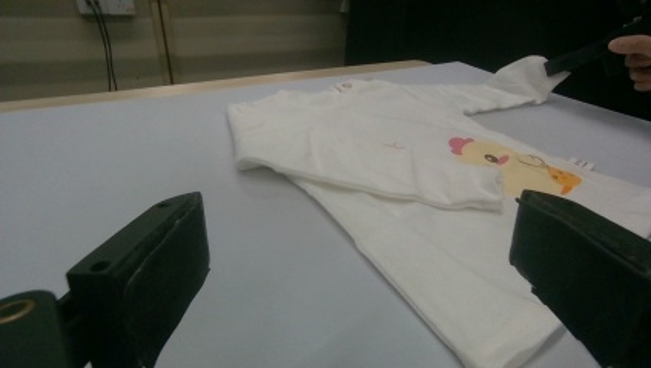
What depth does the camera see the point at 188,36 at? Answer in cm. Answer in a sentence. The point at 188,36 lies at roughly 136.6 centimeters from the camera.
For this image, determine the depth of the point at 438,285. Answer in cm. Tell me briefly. The point at 438,285 sits 19.3 centimeters from the camera.
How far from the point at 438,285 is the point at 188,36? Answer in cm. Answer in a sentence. The vector from the point at 188,36 to the point at 438,285 has a length of 149.4 centimeters.
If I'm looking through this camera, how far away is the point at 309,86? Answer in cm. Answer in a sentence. Relative to the camera, the point at 309,86 sits at a depth of 47.4 centimeters.
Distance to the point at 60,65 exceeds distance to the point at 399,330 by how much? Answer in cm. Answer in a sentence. Compared with the point at 399,330, the point at 60,65 is farther from the lens by 96.5 centimeters.
